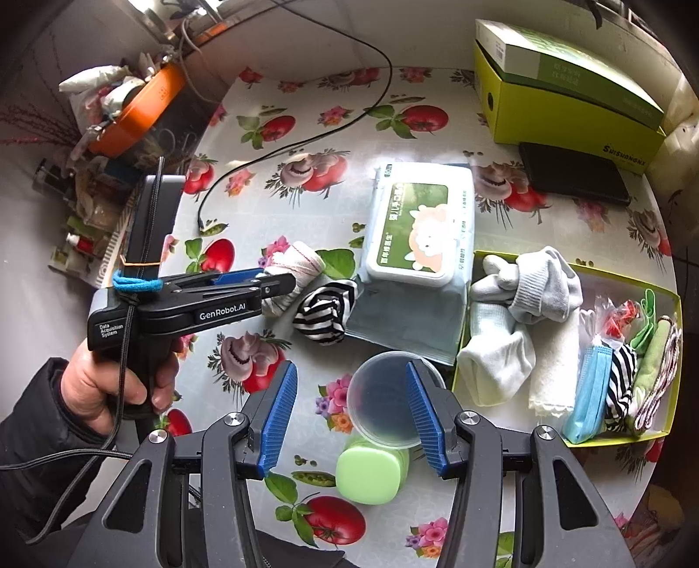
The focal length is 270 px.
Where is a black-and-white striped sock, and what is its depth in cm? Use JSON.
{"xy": [321, 318], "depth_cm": 24.4}
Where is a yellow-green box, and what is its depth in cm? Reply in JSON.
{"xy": [520, 113], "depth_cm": 20.7}
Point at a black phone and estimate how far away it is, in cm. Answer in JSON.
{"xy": [554, 170], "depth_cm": 22.3}
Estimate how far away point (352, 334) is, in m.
0.23
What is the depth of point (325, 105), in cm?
37.3
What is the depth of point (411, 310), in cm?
19.9
